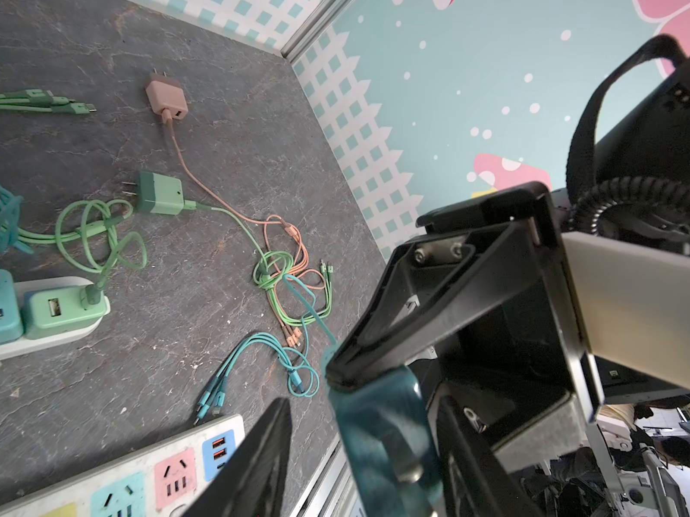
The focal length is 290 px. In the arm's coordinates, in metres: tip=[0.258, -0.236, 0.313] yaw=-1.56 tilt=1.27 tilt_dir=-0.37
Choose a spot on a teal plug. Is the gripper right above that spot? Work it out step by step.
Teal plug: pixel (385, 430)
Going straight down, the gripper lands at: (358, 416)
Gap right in the image ≈ -0.002 m
Gap up in the image ≈ -0.005 m
Image right, in the arm's axes = (cos(yaw), sin(yaw)) = (cos(-1.56), sin(-1.56)) = (0.011, -1.000)
Image up, in the arm's axes = (-sin(yaw), cos(yaw)) = (1.000, 0.011)
Move = gap right × image right + gap up × image up = -0.002 × (0.011, -1.000) + (-0.005) × (1.000, 0.011) = (-0.005, 0.002) m
Goal = tip + move = (0.258, -0.236) + (-0.005, 0.002) = (0.253, -0.234) m
Distance to move = √((-0.005)² + 0.002²) = 0.005 m
Lined up (within 0.02 m)? 0.005 < 0.02, so yes
